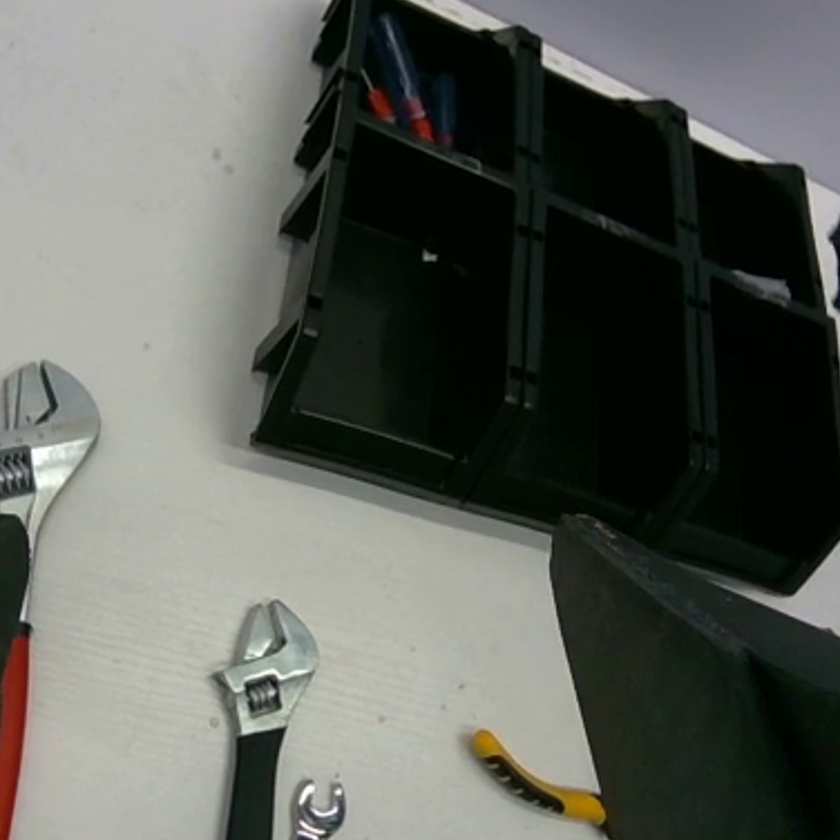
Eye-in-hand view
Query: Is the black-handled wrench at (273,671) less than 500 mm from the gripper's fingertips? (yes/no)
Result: Yes.
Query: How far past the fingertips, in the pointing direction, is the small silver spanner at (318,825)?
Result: That'd be 0.032 m.
